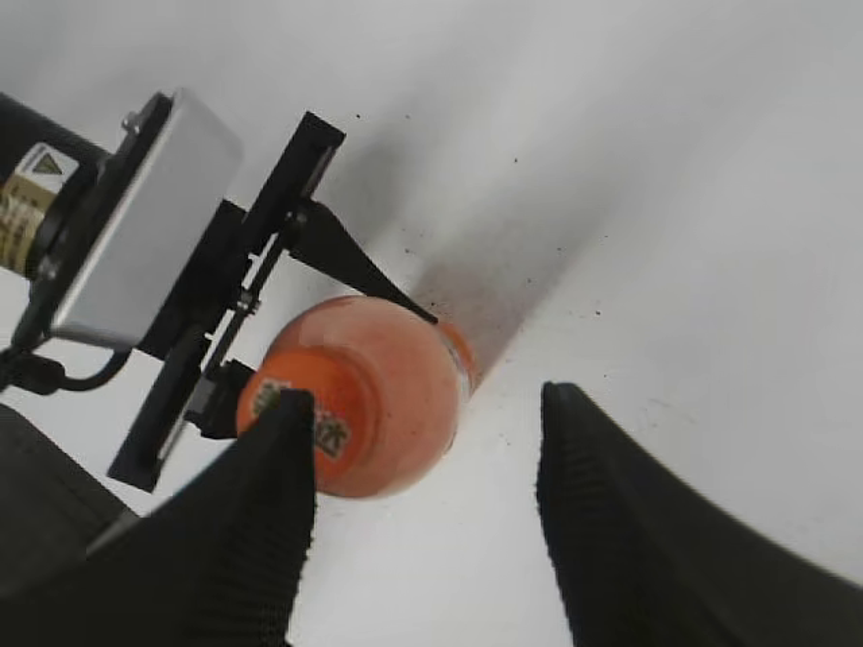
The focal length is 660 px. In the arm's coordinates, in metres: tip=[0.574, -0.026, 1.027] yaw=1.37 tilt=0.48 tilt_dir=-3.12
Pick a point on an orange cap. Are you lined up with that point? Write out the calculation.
Orange cap: at (304, 374)
Going straight down, the gripper lands at: (470, 363)
Error right in the image: about -0.028 m
Error up in the image: about 0.010 m
Image right, in the arm's axes = (cos(yaw), sin(yaw)) = (cos(1.37), sin(1.37)) = (0.199, 0.980)
Image up, in the arm's axes = (-sin(yaw), cos(yaw)) = (-0.980, 0.199)
Move = error right * image right + error up * image up = -0.028 * (0.199, 0.980) + 0.010 * (-0.980, 0.199) = (-0.015, -0.025) m
Goal = tip + move = (0.574, -0.026) + (-0.015, -0.025) = (0.559, -0.051) m
Distance to move = sqrt((-0.015)^2 + (-0.025)^2) = 0.029 m
Lined up (within 0.02 m)? 0.029 >= 0.02, so no
